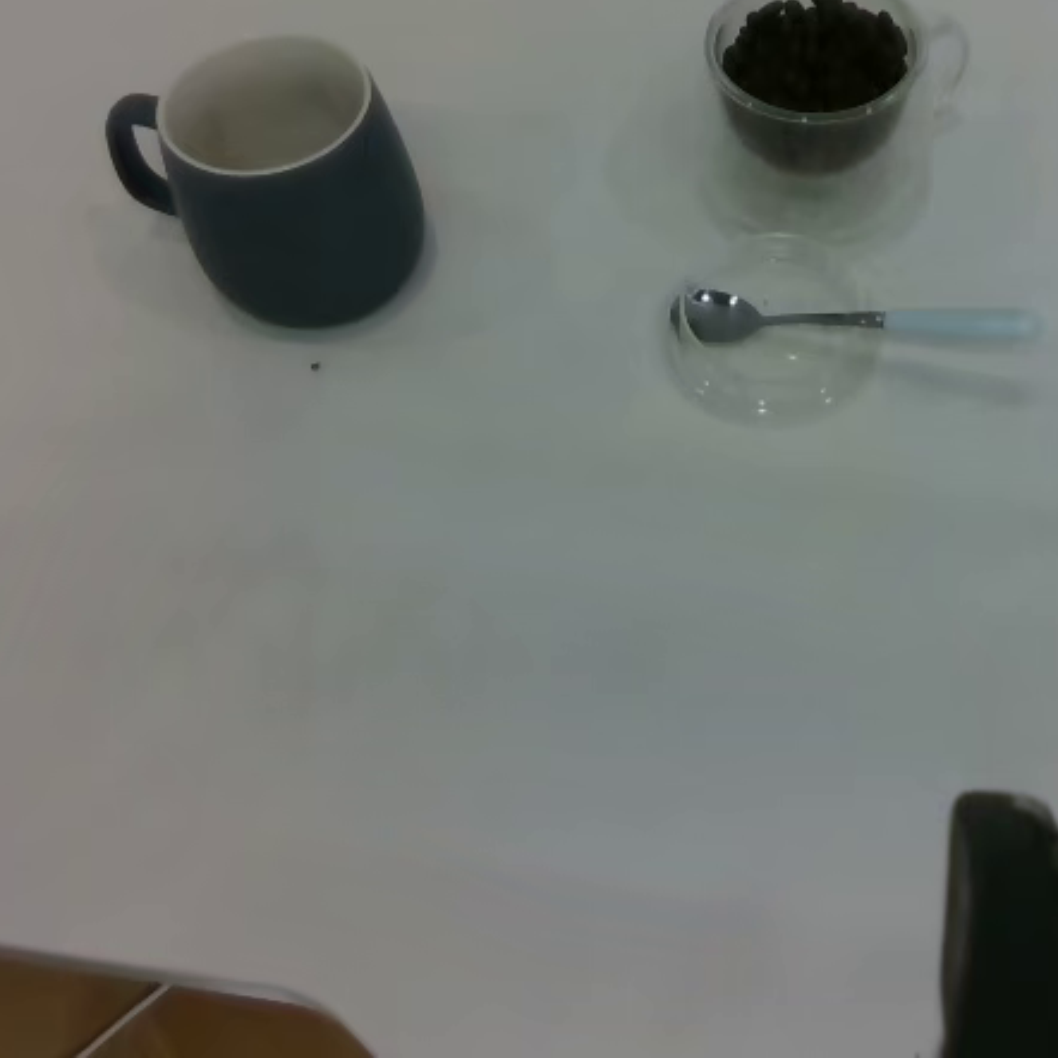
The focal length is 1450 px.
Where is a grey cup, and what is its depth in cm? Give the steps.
Location: (283, 183)
Edges: (188, 235), (398, 131)
Apparent span = sqrt((398 - 188)^2 + (235 - 131)^2) = 234 px
True span: about 9.2 cm
Distance = focal length * true span / apparent span = 1450 * 9.2 / 234 = 57.0 cm
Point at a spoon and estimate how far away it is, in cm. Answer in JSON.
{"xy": [862, 321], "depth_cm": 59.6}
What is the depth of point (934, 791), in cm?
49.2
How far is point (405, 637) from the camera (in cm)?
52.9
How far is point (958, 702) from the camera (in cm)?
50.8
